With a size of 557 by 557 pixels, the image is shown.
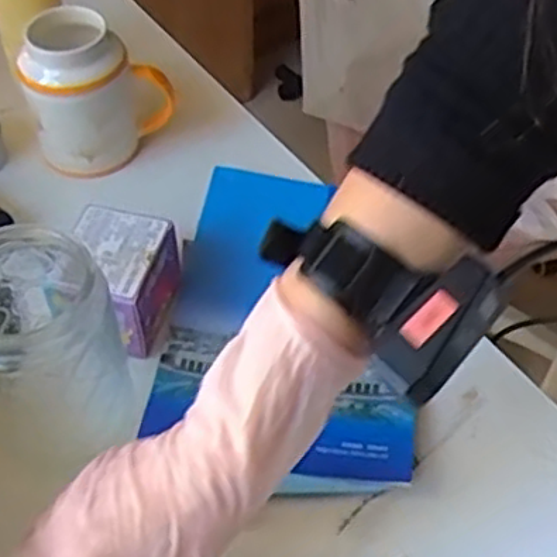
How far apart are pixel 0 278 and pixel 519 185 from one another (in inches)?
12.31

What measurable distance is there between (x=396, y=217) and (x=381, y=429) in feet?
0.653

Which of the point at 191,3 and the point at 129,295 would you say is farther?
the point at 191,3

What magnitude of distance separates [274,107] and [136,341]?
1.306 m

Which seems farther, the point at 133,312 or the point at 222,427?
the point at 133,312

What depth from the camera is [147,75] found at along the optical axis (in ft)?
2.154

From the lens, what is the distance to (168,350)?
0.576m

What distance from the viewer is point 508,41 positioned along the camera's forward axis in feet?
1.121

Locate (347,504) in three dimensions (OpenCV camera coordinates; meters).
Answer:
(0.041, 0.135, 0.507)

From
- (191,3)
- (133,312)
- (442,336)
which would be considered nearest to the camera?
(442,336)

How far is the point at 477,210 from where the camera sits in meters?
0.387

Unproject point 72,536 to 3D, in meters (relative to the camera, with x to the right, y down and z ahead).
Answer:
(-0.096, 0.120, 0.391)

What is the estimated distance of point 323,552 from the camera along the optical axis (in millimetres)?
490

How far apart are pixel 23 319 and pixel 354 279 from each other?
0.259 m

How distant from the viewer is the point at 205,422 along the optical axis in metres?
0.398

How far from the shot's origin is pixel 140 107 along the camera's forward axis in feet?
2.189

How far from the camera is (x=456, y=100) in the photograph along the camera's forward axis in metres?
0.371

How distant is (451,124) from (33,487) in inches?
13.23

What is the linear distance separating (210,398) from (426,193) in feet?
0.456

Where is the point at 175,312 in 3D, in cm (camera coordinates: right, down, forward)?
(-7.3, 2.4, 59.6)

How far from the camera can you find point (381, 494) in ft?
1.674

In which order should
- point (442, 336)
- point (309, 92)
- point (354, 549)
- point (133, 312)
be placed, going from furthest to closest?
1. point (309, 92)
2. point (133, 312)
3. point (354, 549)
4. point (442, 336)

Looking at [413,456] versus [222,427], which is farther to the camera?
[413,456]
